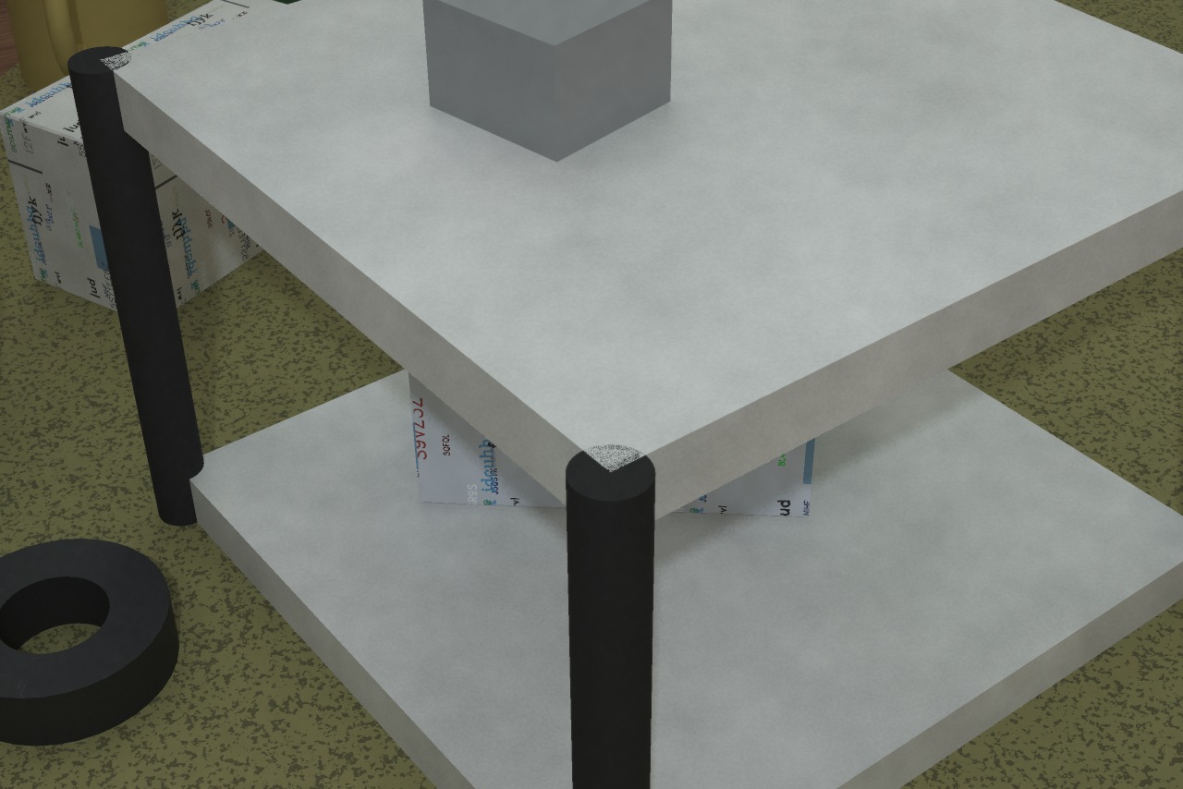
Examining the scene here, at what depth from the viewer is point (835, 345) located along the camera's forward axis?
366 millimetres

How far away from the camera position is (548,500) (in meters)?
0.541

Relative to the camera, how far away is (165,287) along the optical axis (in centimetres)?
51.7

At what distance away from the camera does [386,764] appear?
484mm

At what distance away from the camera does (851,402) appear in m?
0.372

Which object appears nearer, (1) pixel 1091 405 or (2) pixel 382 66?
(2) pixel 382 66

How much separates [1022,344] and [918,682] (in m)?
0.200

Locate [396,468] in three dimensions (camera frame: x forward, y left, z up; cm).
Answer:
(55.9, 6.2, -2.4)

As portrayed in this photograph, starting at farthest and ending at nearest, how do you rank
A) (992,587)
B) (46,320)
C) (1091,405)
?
(46,320) → (1091,405) → (992,587)

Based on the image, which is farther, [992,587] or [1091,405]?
[1091,405]

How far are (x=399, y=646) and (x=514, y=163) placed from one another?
148 millimetres

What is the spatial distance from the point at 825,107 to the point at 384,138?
0.370 ft

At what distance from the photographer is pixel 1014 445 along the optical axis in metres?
0.566

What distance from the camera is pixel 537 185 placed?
42.0 cm

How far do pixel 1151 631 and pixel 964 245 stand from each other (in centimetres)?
18.3

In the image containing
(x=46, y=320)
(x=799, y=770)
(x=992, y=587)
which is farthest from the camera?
(x=46, y=320)

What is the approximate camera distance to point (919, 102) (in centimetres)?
45.3

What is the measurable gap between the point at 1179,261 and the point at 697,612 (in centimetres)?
29.3

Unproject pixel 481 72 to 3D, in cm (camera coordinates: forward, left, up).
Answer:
(43.4, 2.7, 7.9)

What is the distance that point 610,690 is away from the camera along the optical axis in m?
0.355

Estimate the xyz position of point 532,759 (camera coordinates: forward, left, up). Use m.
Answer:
(0.461, 0.015, -0.096)
